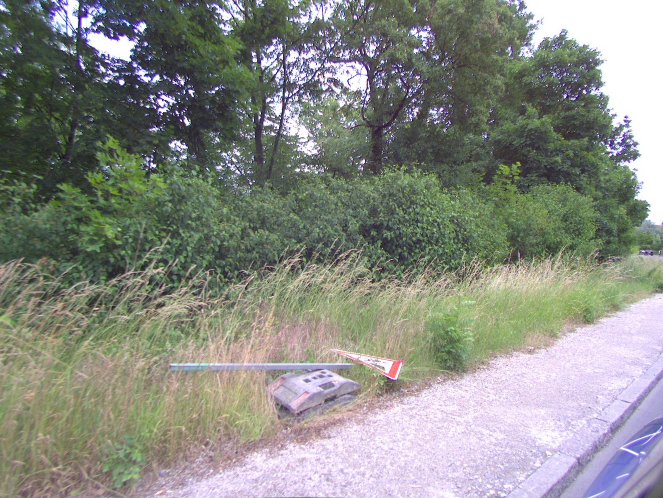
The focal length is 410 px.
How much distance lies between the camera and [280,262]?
18.4 ft

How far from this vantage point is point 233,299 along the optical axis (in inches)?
181

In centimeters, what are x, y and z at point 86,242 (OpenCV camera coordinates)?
(-240, -6, 388)

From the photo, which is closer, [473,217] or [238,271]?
[238,271]

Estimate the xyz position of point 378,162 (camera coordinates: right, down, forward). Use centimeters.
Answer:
(174, -310, 1544)

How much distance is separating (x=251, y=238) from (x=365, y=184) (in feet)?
8.87

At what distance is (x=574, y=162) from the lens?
18445mm

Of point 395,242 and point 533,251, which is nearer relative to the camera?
point 395,242

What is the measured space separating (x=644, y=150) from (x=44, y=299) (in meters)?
47.8

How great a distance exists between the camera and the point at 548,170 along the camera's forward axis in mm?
17998

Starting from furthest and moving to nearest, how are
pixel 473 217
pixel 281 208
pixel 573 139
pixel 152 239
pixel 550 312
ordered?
pixel 573 139 → pixel 473 217 → pixel 550 312 → pixel 281 208 → pixel 152 239

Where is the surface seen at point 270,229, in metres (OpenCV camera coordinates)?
(-0.90, -0.28, 6.04)

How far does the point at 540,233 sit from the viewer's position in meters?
12.3

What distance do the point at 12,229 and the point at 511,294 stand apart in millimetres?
6945

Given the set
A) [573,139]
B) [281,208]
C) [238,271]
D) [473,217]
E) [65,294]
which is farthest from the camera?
[573,139]

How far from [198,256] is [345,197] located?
323 centimetres

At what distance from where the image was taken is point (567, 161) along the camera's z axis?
17607 mm

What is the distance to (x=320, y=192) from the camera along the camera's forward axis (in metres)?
6.35

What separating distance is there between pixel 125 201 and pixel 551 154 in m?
18.1

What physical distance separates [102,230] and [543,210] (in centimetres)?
1195

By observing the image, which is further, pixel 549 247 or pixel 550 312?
pixel 549 247

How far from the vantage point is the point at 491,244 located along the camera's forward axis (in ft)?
30.9

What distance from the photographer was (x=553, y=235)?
12.3 meters
